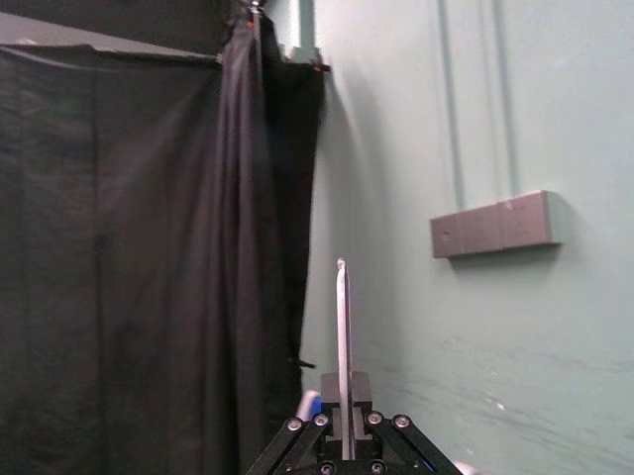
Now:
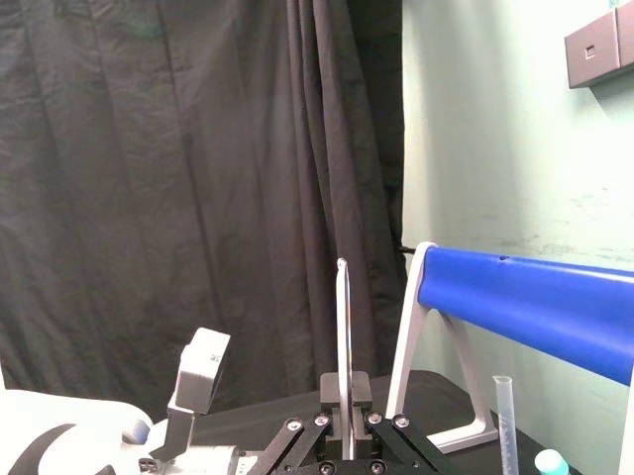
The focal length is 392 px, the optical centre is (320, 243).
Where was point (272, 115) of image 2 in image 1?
[191, 228]
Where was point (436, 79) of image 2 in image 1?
[339, 217]
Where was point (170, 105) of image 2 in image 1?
[88, 206]
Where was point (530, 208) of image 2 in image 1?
[407, 342]
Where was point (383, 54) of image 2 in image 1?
[297, 190]
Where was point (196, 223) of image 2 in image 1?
[94, 325]
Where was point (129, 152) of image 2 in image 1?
[32, 247]
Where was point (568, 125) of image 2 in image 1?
[433, 282]
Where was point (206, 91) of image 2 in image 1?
[128, 198]
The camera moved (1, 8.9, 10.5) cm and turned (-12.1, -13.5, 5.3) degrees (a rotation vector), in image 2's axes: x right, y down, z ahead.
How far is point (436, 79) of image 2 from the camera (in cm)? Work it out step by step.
In image 1: (339, 217)
Lens distortion: small
Without the rotation = (339, 217) rotated by (12.1, 13.5, -5.3) degrees = (431, 122)
Disparity in y = 122 - 79 = 43 px
Pixels from centre = 122 - 243 = -121 px
Depth = (focal length × move down - pixels from centre × move ahead) / disparity = (392 × 8.9 - (-121) × 10.5) / 43 = (3488.8 - (-1270.5)) / 43 = 4759.3 / 43 = 110.7 cm
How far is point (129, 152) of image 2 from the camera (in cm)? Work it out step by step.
In image 1: (32, 247)
Lens distortion: small
Without the rotation = (32, 247) rotated by (12.1, 13.5, -5.3) degrees = (150, 188)
Disparity in y = 188 - 152 = 36 px
Pixels from centre = 188 - 243 = -55 px
Depth = (focal length × move down - pixels from centre × move ahead) / disparity = (392 × 8.9 - (-55) × 10.5) / 36 = (3488.8 - (-577.5)) / 36 = 4066.3 / 36 = 113.0 cm
